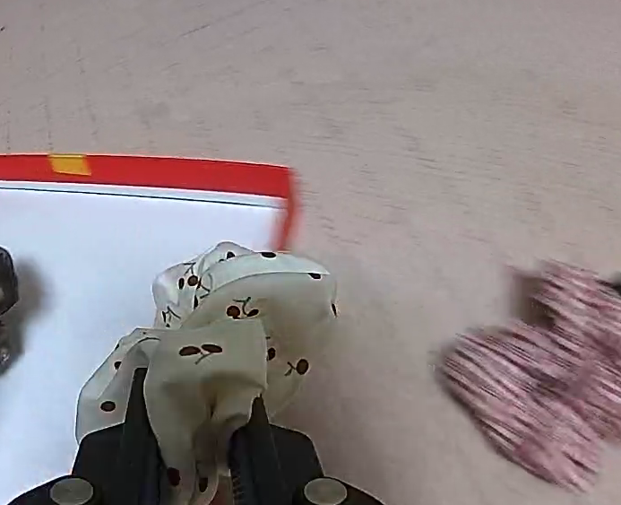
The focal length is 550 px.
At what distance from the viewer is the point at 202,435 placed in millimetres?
94

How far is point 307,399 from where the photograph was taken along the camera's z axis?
0.226 metres

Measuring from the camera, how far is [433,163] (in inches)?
11.52

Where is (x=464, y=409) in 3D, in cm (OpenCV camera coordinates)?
(6.6, 6.4, 21.6)

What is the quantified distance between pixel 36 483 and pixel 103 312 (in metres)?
0.089

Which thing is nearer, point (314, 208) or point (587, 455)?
point (587, 455)

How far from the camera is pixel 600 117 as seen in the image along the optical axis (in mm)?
297

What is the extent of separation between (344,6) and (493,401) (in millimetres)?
318

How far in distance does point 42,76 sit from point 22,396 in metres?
0.289

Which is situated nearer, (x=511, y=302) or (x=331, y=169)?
(x=511, y=302)

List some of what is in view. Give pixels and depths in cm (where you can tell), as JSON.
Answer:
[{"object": "cream cherry scrunchie", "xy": [234, 314]}, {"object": "red-rimmed tray", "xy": [108, 168], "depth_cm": 28.9}]

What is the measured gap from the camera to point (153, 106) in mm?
354

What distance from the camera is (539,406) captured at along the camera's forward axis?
19.1 cm

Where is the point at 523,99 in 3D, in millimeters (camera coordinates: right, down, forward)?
(135, -91, 313)

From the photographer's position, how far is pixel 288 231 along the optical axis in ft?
0.887

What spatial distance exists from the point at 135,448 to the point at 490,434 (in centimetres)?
16.0

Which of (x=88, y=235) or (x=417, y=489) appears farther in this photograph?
(x=88, y=235)

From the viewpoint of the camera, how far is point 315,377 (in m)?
0.232
